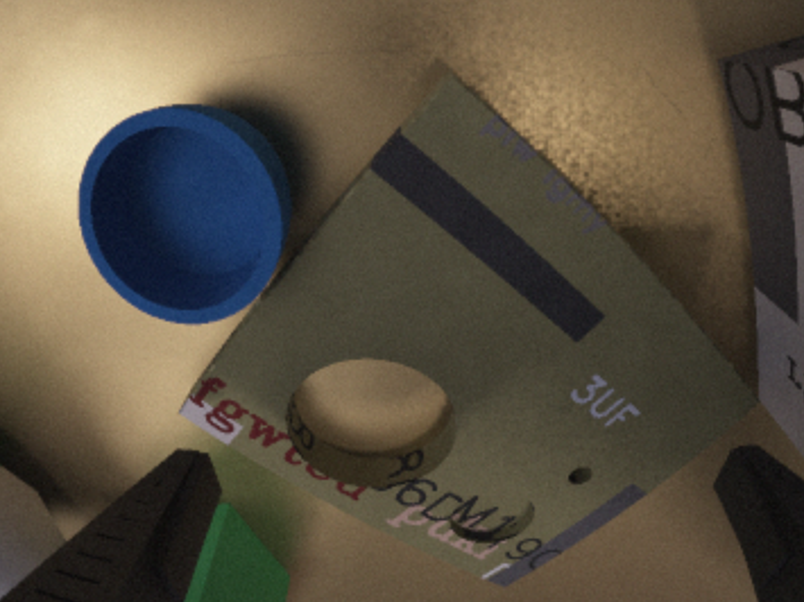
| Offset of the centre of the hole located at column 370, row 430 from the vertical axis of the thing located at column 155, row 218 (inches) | 2 |
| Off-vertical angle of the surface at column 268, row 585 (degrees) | 0 |
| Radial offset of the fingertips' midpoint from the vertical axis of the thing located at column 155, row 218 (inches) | 3 |
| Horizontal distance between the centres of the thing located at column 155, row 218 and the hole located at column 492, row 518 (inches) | 4 |
